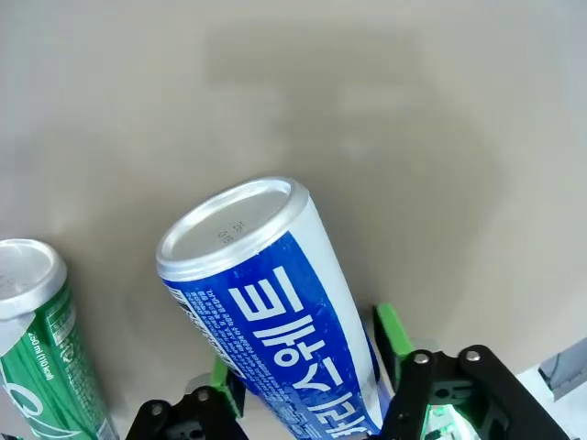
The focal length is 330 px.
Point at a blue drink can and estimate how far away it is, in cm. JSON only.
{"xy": [284, 320], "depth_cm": 8.6}
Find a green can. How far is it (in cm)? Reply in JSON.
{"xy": [46, 357], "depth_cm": 9.8}
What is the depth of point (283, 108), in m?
0.111
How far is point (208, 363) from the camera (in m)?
0.159
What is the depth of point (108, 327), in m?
0.143
